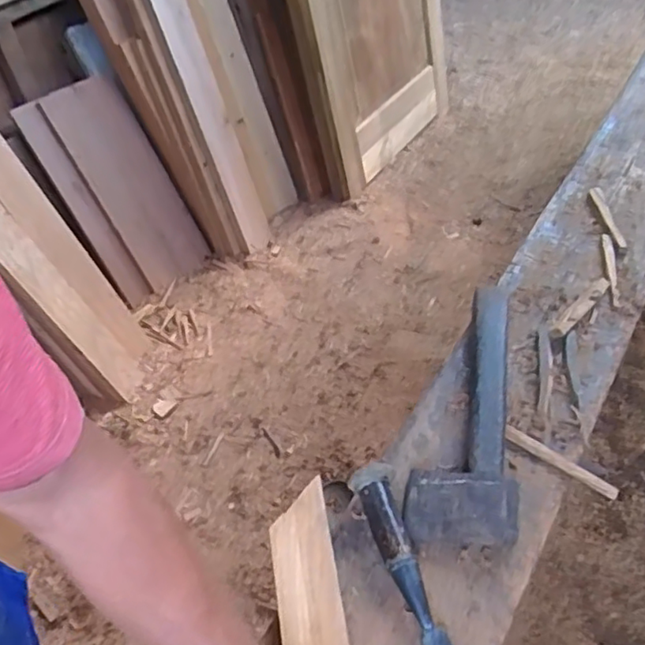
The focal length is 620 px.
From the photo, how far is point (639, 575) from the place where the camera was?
0.99 metres

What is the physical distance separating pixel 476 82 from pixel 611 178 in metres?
1.64

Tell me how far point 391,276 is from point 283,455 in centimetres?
68.4

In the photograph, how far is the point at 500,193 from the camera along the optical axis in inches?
83.46

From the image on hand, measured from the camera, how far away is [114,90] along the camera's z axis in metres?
1.67

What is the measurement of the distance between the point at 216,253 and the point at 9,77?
0.66 m

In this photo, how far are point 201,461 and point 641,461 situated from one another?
0.90m

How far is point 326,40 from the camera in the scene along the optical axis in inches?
61.59

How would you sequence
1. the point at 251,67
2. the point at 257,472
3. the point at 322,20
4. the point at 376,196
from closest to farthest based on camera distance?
the point at 257,472
the point at 322,20
the point at 251,67
the point at 376,196

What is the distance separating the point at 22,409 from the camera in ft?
1.08

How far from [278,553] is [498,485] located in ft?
0.74

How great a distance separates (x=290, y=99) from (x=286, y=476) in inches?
40.80

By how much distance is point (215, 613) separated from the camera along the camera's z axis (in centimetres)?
42.6

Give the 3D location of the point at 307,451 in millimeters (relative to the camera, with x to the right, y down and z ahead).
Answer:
(-34, 292, 1381)

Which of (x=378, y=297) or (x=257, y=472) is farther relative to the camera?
(x=378, y=297)

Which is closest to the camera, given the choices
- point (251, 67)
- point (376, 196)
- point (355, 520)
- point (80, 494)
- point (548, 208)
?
point (80, 494)

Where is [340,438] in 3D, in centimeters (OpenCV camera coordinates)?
(4.1, 26.4, 138.6)

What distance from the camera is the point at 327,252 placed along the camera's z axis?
6.028 feet

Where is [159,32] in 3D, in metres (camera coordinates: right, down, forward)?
(-0.383, -0.676, 1.476)

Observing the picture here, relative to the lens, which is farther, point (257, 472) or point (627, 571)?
point (257, 472)

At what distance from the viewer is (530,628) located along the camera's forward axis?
3.213 ft

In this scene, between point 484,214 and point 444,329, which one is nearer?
point 444,329

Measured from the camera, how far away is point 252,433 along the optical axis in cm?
142.5
